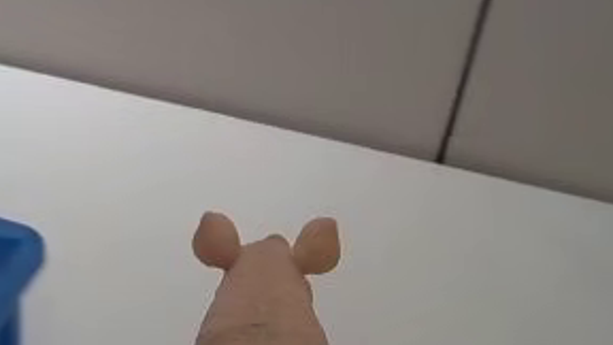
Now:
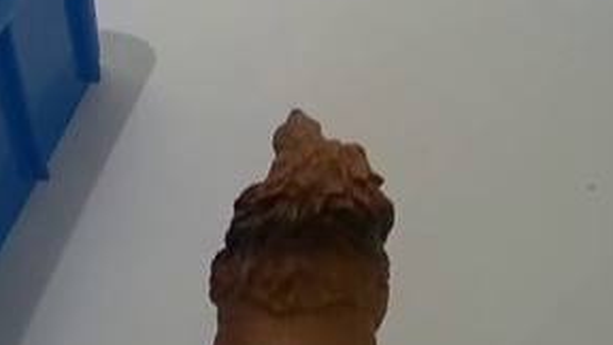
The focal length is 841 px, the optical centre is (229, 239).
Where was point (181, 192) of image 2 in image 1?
out of view
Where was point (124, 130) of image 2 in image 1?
out of view
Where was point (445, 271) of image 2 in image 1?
out of view
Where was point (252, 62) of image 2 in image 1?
out of view
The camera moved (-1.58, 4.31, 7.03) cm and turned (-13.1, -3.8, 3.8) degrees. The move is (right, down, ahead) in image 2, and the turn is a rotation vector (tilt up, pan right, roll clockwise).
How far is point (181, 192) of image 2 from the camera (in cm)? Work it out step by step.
Same point in image 1: out of view, so can't triangulate
Estimated depth ≈ 24.0 cm
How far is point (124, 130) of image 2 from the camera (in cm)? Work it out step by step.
Same point in image 1: out of view, so can't triangulate
Estimated depth ≈ 25.9 cm
